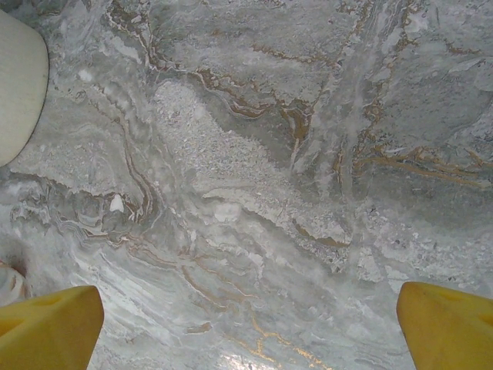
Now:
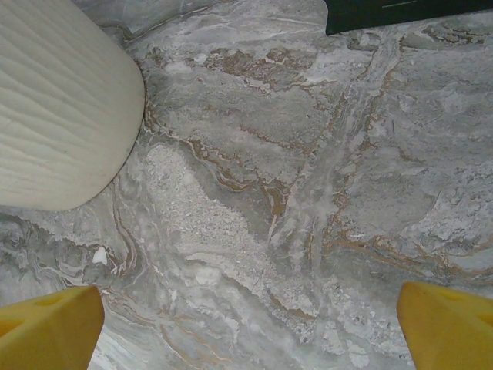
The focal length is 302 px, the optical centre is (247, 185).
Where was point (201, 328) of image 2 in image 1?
[223, 266]
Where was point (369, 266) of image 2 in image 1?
[410, 182]
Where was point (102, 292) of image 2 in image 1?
[121, 239]
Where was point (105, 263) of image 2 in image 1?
[122, 210]
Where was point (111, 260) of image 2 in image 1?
[127, 207]
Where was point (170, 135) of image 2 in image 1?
[177, 69]
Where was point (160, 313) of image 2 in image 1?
[180, 254]
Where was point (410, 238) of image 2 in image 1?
[462, 145]
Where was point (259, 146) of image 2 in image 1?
[276, 65]
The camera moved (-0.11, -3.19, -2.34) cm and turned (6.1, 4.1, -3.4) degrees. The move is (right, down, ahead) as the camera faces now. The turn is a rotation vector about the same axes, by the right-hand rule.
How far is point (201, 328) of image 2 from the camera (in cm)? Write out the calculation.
Match in image 1: (223, 266)
Lens distortion: small
With the camera's turn undone = (223, 266) rotated by (-6.1, -4.1, 3.4) degrees = (194, 300)
Parallax in y = 300 - 328 = -28 px
Pixels from centre = 300 - 185 = 115 px
Depth = (focal length × move down - pixels from centre × move ahead) / parallax = (302 × (-3.19) - 115 × (-2.34)) / (-28) = (-963.38 - (-269.1)) / (-28) = -694.28 / (-28) = 24.8 cm
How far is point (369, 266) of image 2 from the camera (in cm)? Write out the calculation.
Match in image 1: (410, 182)
Lens distortion: small
With the camera's turn undone = (410, 182) rotated by (-6.1, -4.1, 3.4) degrees = (383, 223)
Parallax in y = 223 - 266 = -43 px
Pixels from centre = 223 - 185 = 38 px
Depth = (focal length × move down - pixels from centre × move ahead) / parallax = (302 × (-3.19) - 38 × (-2.34)) / (-43) = (-963.38 - (-88.92)) / (-43) = -874.46 / (-43) = 20.3 cm
